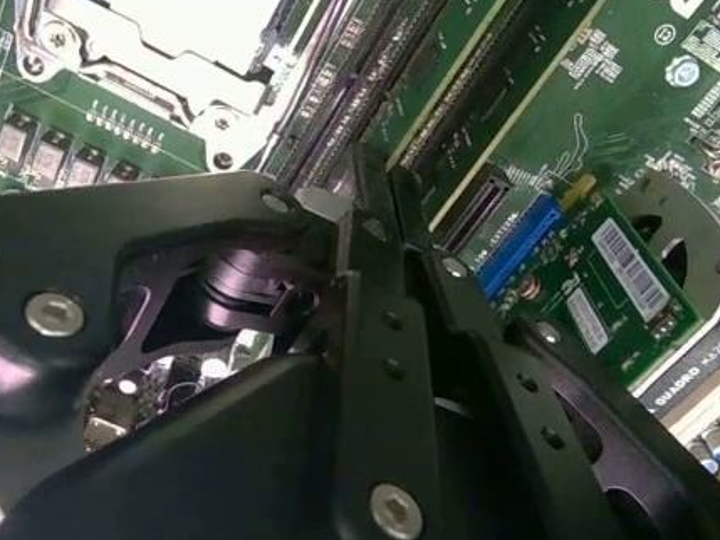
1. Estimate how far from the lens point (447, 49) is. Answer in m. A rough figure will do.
Its depth is about 0.16 meters.
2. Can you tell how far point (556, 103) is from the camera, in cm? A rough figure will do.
Maybe 18 centimeters.
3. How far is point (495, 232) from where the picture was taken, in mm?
The depth is 199 millimeters.
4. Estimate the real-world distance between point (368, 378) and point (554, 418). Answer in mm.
29 millimeters or so.
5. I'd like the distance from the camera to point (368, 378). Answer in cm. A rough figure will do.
Roughly 8 centimeters.
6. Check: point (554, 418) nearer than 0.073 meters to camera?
No
